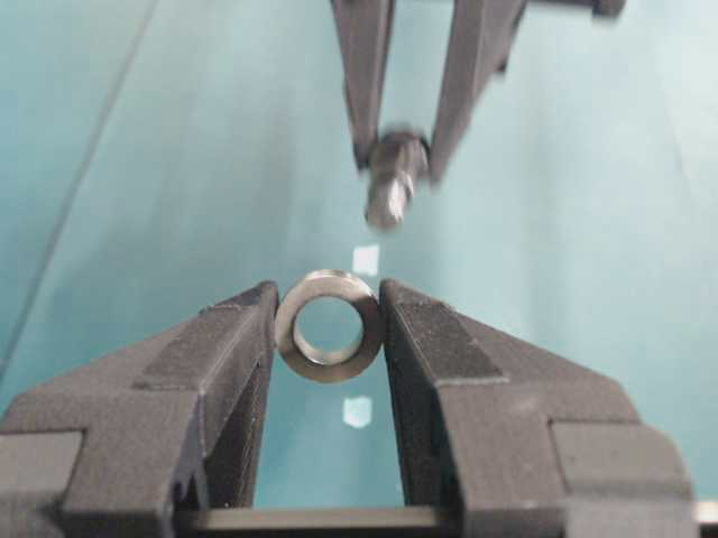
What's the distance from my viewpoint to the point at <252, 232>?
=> I'd estimate 32.0 cm.
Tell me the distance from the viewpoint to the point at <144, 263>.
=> Estimated at 30.3 cm.
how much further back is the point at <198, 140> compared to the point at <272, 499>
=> By about 9.7 cm.
